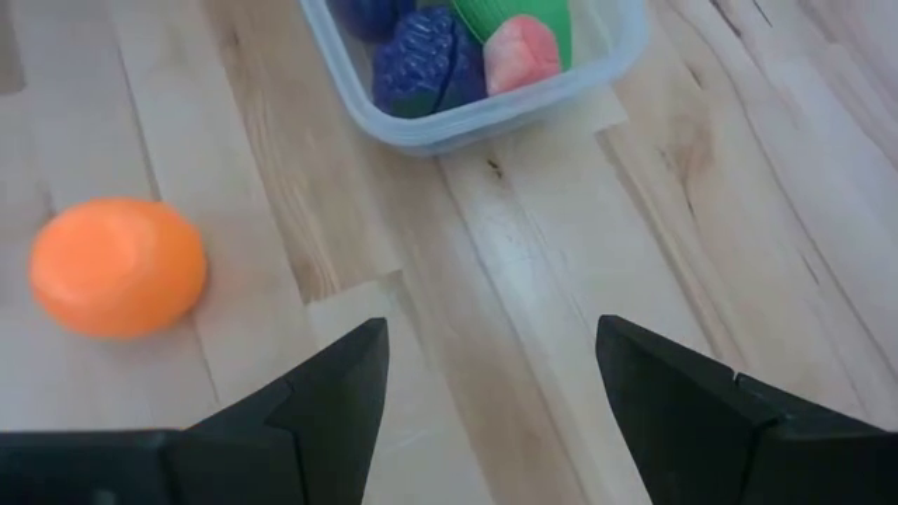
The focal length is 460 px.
Holding the camera still, in which sideways direction must the orange at [117, 253] be moved to be centred in the image?
=> right
To bring the orange at [117, 253] over to the round pink toy fruit at [522, 61], does the robot need to move it down or up in the image?
=> up
To reach the orange at [117, 253], does the round pink toy fruit at [522, 61] need to go left or right, judging by the image?
=> left
